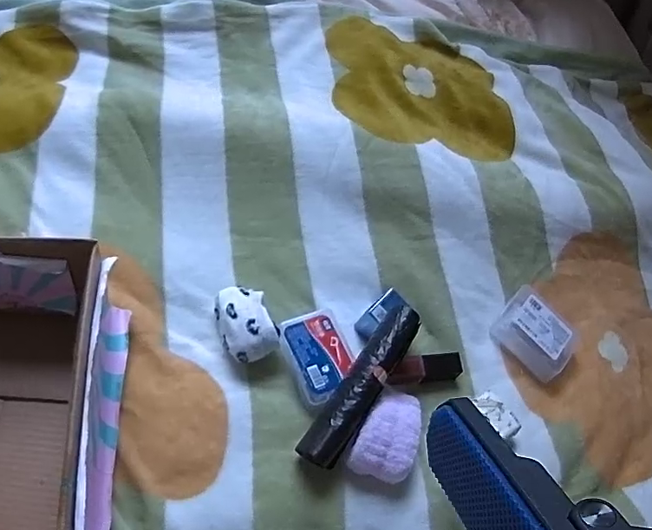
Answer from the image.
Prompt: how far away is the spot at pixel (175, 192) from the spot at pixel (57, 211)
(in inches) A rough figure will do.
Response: It's about 5 in.

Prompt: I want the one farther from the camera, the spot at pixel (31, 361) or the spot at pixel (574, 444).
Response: The spot at pixel (574, 444) lies farther out.

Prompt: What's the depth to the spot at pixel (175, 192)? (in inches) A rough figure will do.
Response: 20 in from the camera.

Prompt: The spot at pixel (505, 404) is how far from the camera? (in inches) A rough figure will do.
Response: Its depth is about 18 in.

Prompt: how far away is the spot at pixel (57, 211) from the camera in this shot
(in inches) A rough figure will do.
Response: That's 18 in.

